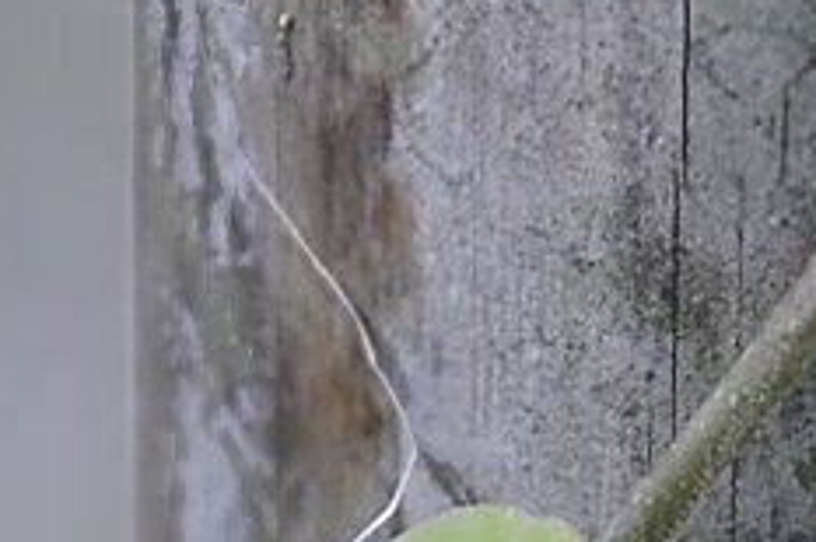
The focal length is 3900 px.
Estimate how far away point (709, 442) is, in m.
0.117
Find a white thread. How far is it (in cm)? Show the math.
Position in the image: (372, 365)
Endpoints: (246, 155), (390, 522)
Apparent size = √((390 − 246)² + (522 − 155)²) = 394 px
Physical size ≈ 1.3 cm
Distance = focal length × physical size / apparent size = 3900 × 1.3 / 394 = 12.9 cm
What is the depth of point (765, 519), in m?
0.122
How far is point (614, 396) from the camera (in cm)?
12.1
